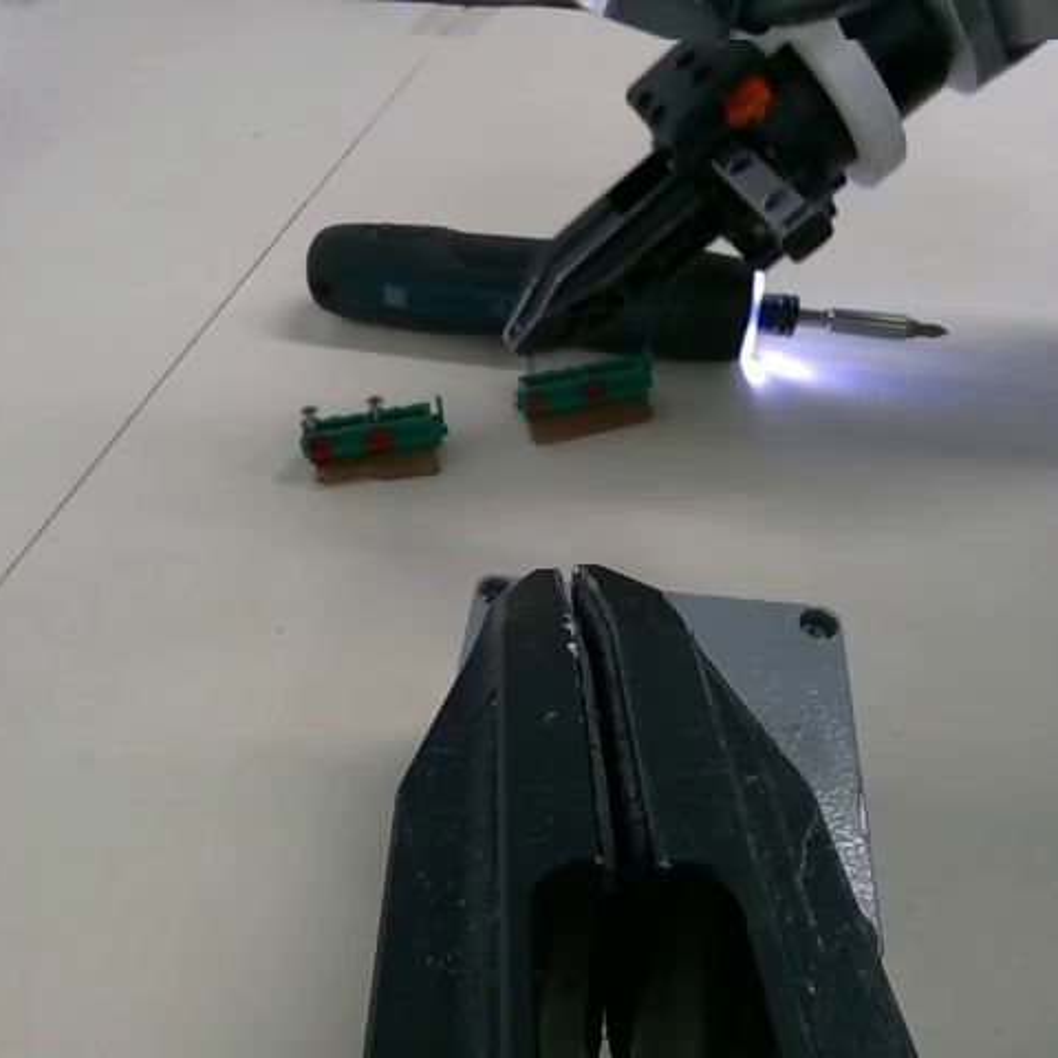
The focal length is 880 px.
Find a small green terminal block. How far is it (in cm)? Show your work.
Position in the image: (386, 441)
Edge pixels: (300, 442), (445, 435)
Size in the image = sqrt((445 - 300)^2 + (442 - 435)^2) = 145 px
True size ≈ 4.9 cm
Distance from the camera = focal length * true size / size in the image = 880 * 4.9 / 145 = 29.7 cm
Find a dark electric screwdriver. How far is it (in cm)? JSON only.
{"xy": [435, 281], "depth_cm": 33.4}
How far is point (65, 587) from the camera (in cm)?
27.8
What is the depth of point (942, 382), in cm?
32.5
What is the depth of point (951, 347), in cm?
33.9
